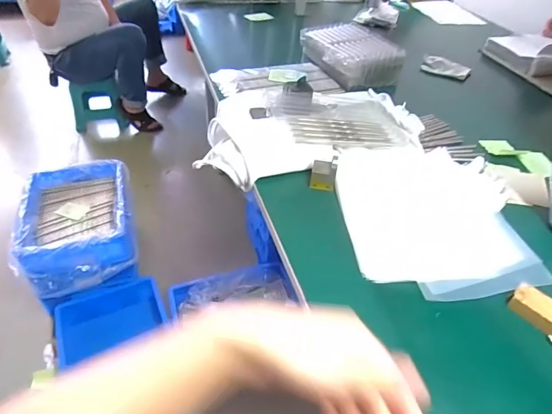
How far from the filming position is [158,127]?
6.792ft

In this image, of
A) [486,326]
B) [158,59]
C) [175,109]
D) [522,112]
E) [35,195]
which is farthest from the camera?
[175,109]

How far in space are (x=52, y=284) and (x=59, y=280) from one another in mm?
21

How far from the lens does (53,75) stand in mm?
1816

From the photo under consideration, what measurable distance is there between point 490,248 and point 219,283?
872mm

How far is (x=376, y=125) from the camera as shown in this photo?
811mm

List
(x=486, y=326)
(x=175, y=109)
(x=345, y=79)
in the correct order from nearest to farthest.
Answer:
1. (x=486, y=326)
2. (x=345, y=79)
3. (x=175, y=109)

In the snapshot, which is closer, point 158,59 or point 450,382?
point 450,382

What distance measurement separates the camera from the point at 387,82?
1.00 meters

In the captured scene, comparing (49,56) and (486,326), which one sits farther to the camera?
(49,56)

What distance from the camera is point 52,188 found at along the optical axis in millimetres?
1344

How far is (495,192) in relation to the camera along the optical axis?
699mm

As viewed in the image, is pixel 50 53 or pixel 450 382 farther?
pixel 50 53

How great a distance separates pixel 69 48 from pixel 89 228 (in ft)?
2.86

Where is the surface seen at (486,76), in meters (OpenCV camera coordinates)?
(0.651, -0.404, 1.228)

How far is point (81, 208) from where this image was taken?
4.366 feet

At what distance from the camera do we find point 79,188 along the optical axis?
54.21 inches

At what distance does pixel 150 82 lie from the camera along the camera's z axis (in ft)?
7.03

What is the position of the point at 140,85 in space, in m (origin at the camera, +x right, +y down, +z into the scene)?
(-0.622, -0.559, 1.820)

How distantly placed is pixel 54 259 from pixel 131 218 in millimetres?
240

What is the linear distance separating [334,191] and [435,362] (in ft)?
1.05

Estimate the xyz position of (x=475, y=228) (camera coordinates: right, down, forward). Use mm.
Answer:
(317, 35, 631)

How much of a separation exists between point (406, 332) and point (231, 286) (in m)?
0.85
